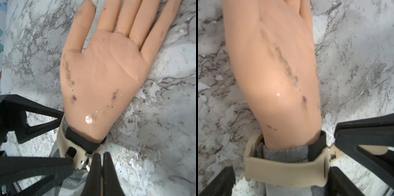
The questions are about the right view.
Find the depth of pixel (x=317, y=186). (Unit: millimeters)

approx. 85 mm

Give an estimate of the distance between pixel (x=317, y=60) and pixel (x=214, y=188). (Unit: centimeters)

approx. 14.0 cm

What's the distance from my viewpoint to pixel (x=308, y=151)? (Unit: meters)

approx. 0.084 m

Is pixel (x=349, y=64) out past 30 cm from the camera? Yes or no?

no

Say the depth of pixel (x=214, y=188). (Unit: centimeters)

approx. 6.6 cm

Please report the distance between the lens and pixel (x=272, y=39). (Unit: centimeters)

approx. 6.3 cm

